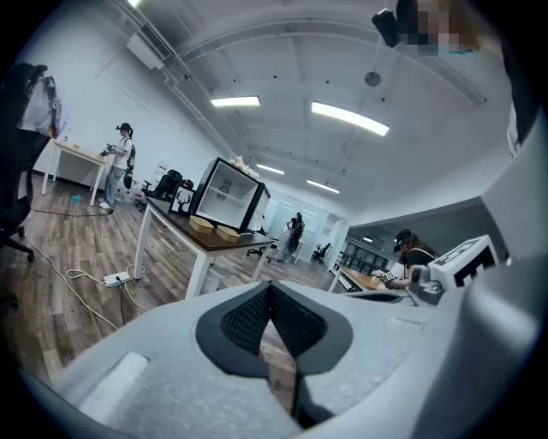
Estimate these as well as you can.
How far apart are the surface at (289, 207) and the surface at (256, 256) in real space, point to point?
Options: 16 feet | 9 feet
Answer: 9 feet
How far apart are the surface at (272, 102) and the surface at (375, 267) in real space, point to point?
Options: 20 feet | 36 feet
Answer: 20 feet
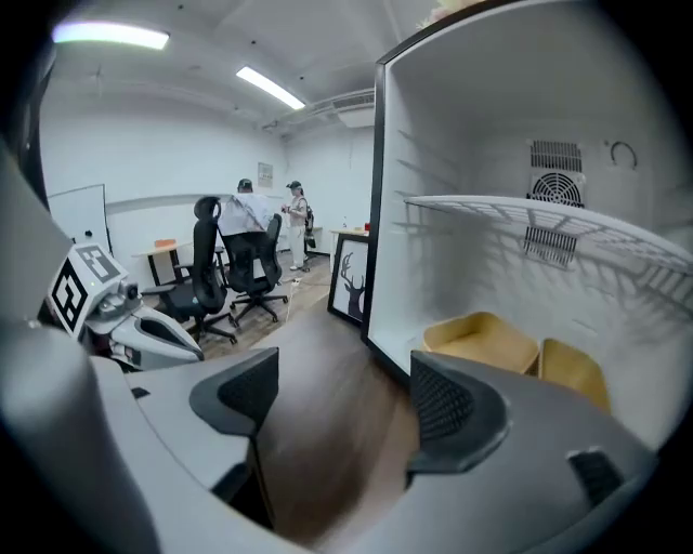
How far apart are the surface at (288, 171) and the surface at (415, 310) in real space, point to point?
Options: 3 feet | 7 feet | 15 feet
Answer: 15 feet
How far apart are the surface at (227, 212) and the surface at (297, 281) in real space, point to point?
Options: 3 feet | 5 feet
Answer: 5 feet
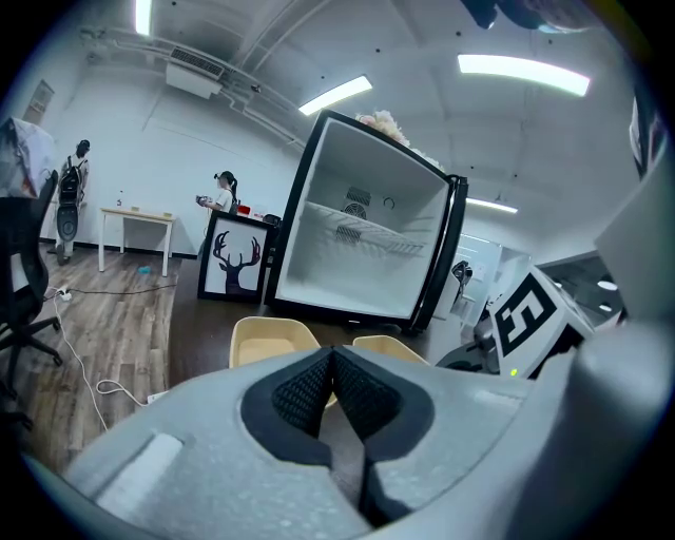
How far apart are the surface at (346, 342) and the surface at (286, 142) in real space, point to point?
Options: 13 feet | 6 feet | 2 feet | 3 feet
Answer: 13 feet
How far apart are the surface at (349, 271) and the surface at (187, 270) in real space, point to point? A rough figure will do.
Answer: 2 feet
